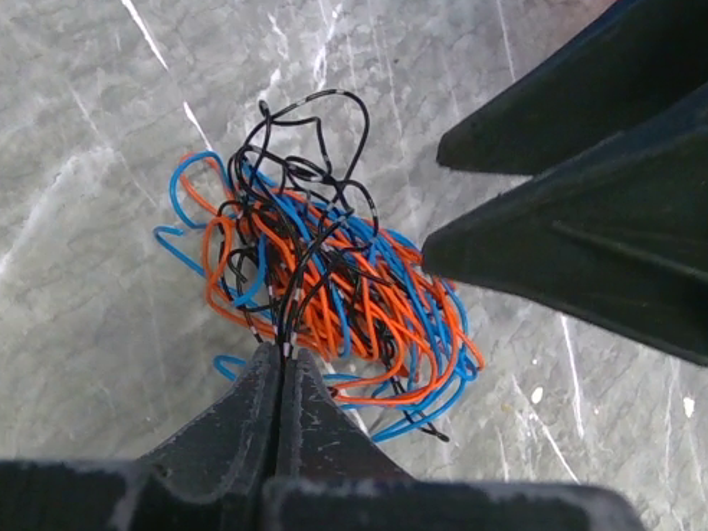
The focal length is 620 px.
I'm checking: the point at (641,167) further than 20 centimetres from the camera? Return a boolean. False
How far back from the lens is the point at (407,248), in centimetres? About 27 centimetres.
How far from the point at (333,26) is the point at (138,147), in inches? ~4 inches
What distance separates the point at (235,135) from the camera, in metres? The camera is 0.24 metres from the point at (235,135).
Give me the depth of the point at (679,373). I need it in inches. Depth: 13 inches.
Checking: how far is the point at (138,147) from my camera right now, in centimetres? I'd say 22 centimetres.
